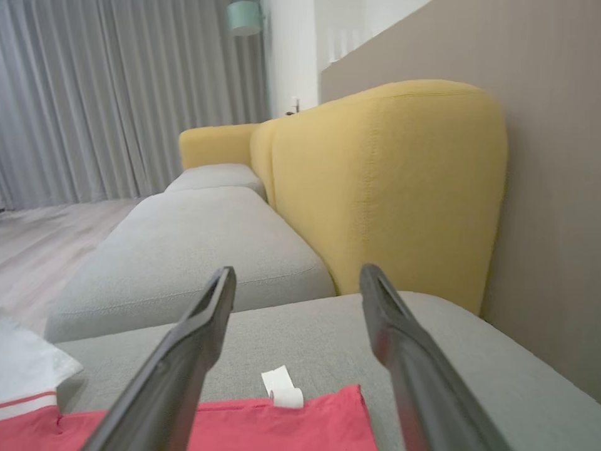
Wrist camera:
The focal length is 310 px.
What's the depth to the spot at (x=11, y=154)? 299.7 cm.
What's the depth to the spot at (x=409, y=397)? 6.6 cm.
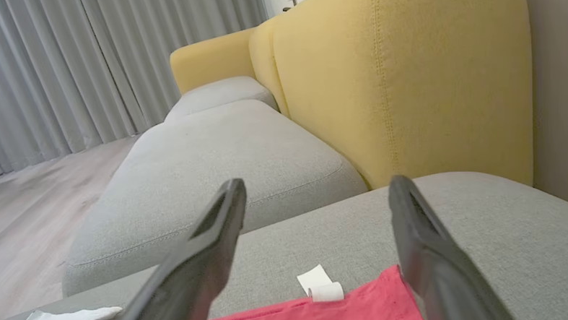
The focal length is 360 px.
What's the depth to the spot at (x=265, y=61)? 183.1 cm.
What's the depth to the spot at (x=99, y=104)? 347.2 cm.
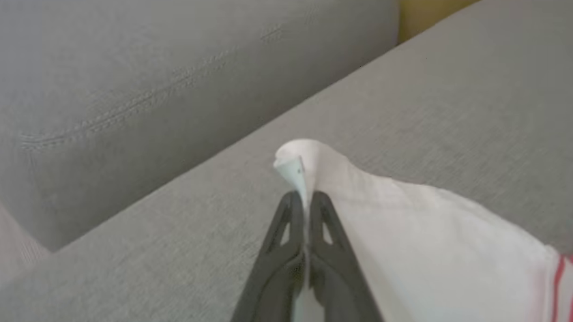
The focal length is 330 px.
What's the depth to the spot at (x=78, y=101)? 29.0 cm.
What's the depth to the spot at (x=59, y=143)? 28.1 cm.
